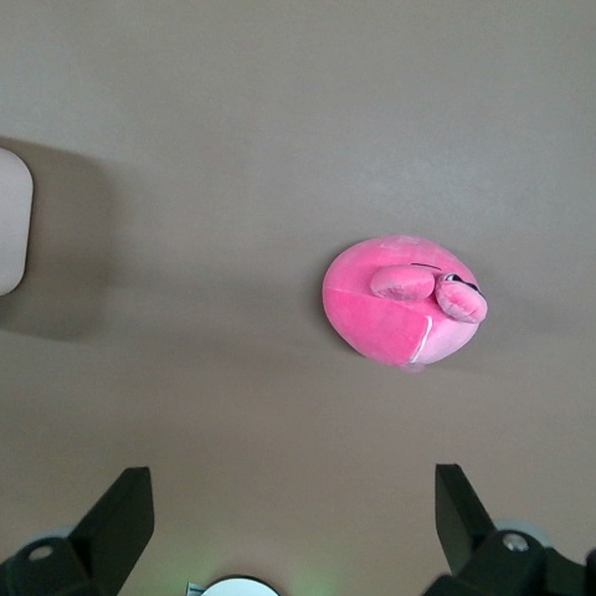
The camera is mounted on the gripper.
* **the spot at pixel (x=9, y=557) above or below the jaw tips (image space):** below
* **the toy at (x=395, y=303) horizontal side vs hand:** right
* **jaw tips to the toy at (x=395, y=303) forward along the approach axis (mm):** 340
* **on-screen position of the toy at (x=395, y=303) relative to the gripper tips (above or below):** above
